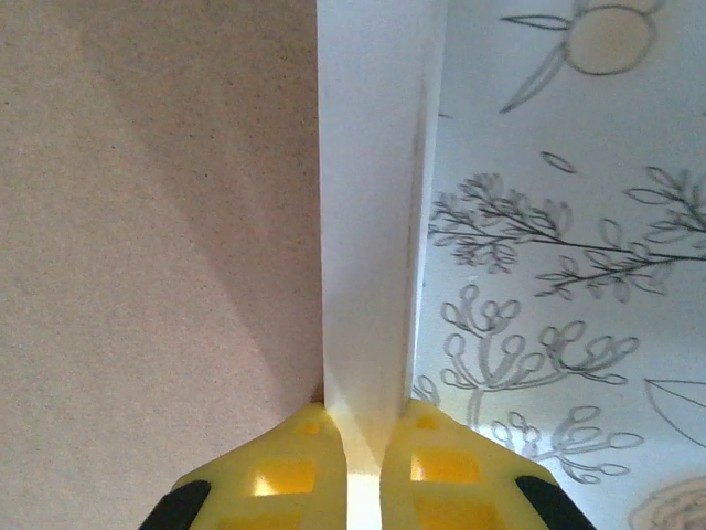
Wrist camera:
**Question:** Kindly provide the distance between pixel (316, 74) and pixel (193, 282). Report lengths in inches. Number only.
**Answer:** 2.1

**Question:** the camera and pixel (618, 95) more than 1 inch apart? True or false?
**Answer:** True

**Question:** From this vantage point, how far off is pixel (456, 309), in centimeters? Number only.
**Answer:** 8.5

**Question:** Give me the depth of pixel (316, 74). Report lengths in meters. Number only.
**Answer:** 0.073

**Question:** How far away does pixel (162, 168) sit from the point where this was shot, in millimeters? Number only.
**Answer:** 88

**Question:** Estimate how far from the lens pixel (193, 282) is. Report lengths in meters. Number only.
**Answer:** 0.098

